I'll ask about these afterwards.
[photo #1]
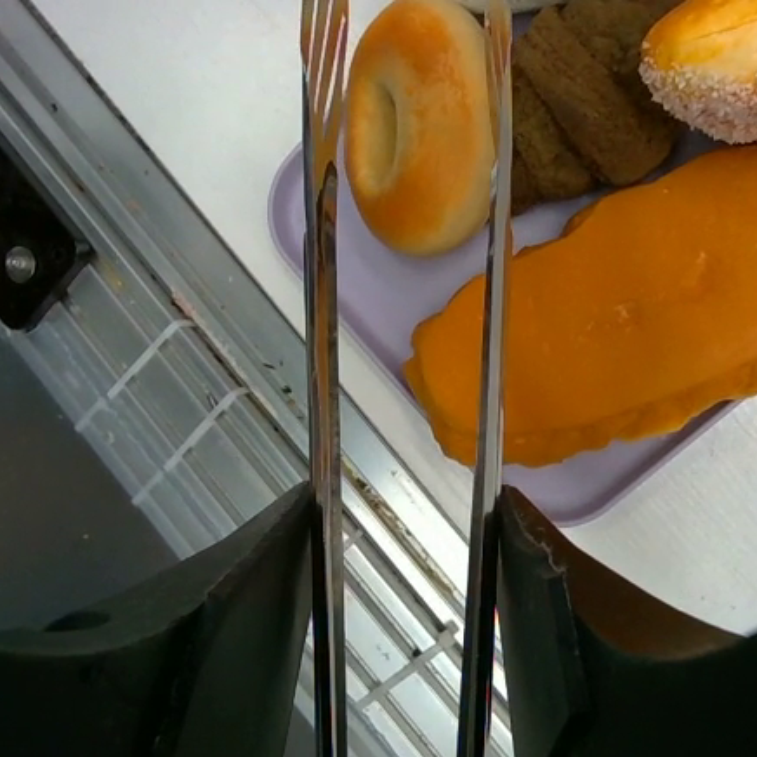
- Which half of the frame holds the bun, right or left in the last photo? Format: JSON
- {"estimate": "right"}
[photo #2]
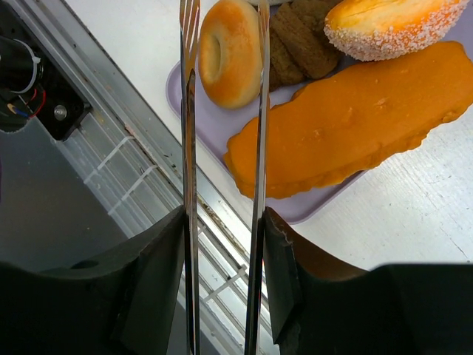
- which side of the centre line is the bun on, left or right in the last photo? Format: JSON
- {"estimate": "right"}
